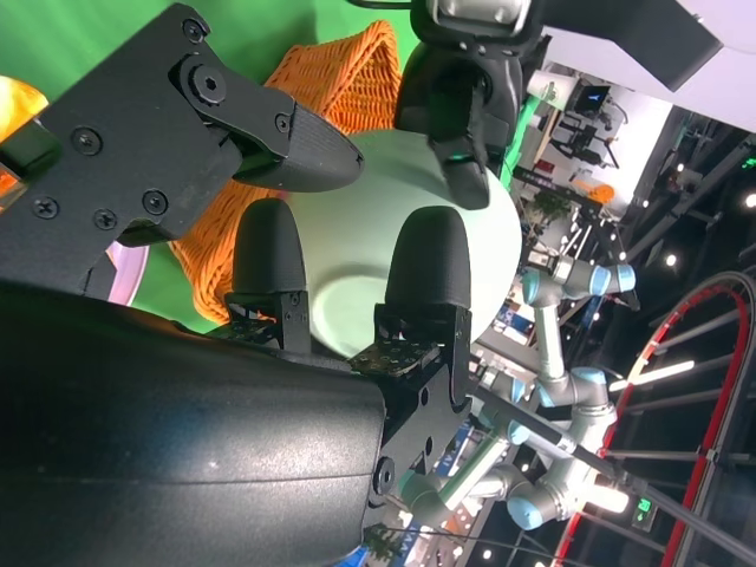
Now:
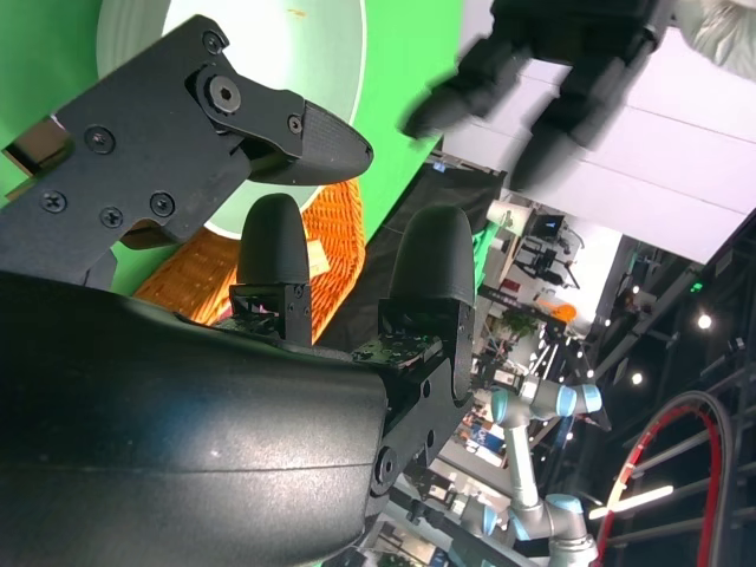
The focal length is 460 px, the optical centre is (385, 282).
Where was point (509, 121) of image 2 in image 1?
out of view
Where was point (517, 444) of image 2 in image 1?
[547, 322]
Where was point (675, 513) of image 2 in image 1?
[693, 385]
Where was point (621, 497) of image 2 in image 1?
[642, 372]
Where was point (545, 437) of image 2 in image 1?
[571, 317]
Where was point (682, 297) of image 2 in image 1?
[731, 174]
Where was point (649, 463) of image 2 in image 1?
[673, 341]
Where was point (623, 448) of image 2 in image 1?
[649, 327]
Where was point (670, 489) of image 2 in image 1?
[691, 364]
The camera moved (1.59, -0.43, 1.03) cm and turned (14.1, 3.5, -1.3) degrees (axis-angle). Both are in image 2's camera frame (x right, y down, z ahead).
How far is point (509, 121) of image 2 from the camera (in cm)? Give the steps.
Match in image 1: out of view, so can't triangulate
Estimated depth ≈ 215.8 cm
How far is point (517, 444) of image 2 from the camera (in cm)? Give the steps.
Match in image 1: (547, 322)
Lens distortion: small
With the camera's turn undone = (547, 322) rotated by (-14.1, -3.5, 1.3) degrees = (521, 443)
Parallax in x = 521 - 517 = 4 px, too small to triangulate
Estimated depth ≈ 149.8 cm
